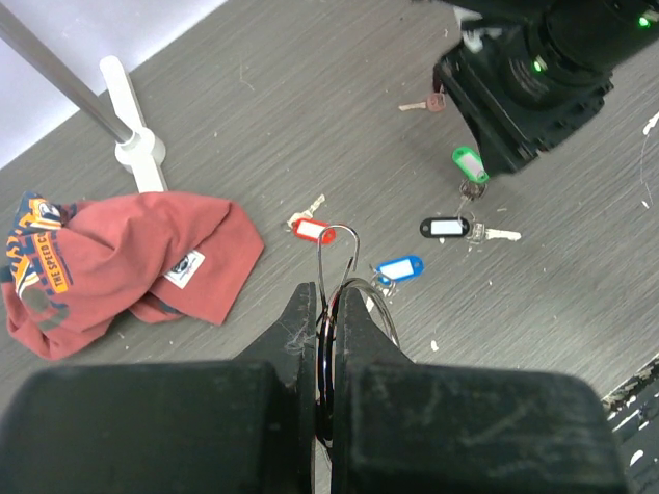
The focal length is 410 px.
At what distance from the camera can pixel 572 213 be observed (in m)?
0.385

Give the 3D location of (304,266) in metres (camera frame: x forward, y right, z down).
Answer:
(0.433, -0.027, 0.021)

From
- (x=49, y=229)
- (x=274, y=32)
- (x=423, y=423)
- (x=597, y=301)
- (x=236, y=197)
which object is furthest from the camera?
(x=274, y=32)

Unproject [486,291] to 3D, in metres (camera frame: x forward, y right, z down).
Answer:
(0.378, 0.147, 0.042)

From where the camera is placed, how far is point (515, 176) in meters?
0.412

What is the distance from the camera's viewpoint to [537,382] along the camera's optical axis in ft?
0.114

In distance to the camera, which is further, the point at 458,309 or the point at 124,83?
the point at 124,83

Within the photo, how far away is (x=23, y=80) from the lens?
0.573 metres

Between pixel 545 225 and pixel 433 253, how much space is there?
108 millimetres

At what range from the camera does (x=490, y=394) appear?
0.034 m

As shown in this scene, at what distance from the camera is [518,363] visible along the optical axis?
350 mm

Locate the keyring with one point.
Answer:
(356, 239)

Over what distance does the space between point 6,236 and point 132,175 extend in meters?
0.202

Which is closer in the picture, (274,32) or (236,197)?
(236,197)

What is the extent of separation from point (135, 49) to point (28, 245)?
39.1 centimetres

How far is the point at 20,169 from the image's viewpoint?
1.988ft

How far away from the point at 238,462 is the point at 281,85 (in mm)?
553

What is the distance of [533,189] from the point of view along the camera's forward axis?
40.2cm
